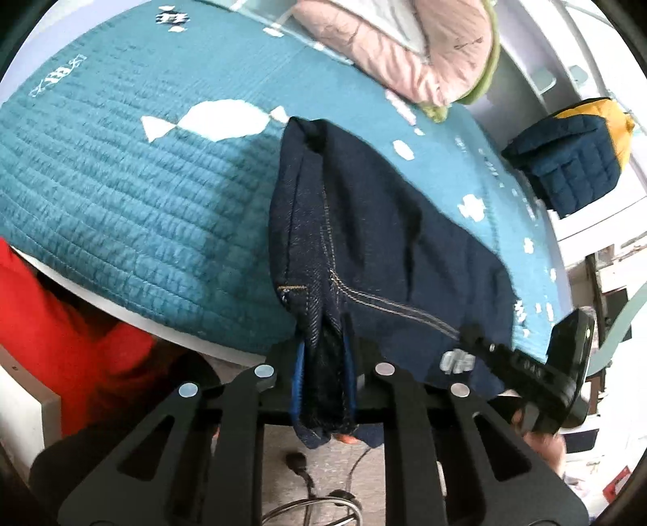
Figure out whether the pink padded jacket near (390, 59) or the teal quilted bedspread near (134, 189) is nearer the camera. The teal quilted bedspread.
camera to pixel (194, 183) distance pls
Measure in cm. 18.0 cm.
Under 13 cm from the camera, pixel (242, 87)? No.
How far is pixel (494, 90) from me, looking through this camera? Measure in cm. 76.3 cm.
Hey, which is nearer the camera, pixel (442, 78) or pixel (506, 140)? Pixel (442, 78).
Looking at this photo, is pixel (187, 199) or pixel (132, 252) farther from where the picture was taken? Pixel (187, 199).
How far off is the teal quilted bedspread near (134, 189) from pixel (494, 90)? Measure in cm. 138.8 cm.
